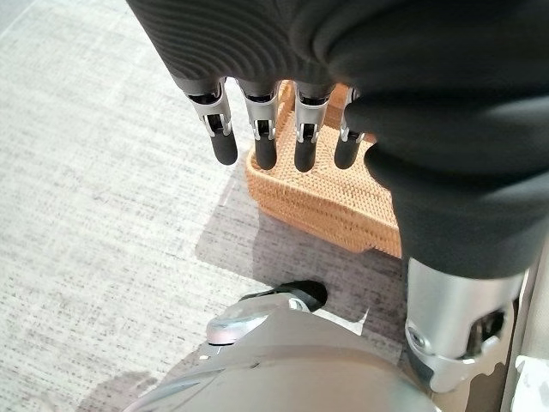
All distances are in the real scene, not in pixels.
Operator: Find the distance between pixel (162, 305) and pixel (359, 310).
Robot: Approx. 0.428 metres
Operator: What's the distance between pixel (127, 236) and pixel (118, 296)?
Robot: Approx. 0.131 metres
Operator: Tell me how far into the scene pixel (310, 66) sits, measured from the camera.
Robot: Approx. 0.078 metres
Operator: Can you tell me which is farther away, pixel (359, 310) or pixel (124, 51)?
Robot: Pixel (124, 51)
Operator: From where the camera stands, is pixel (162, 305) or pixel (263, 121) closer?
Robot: Pixel (263, 121)
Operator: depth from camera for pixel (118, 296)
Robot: Approx. 0.575 metres
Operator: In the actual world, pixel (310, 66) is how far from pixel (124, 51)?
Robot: Approx. 0.900 metres
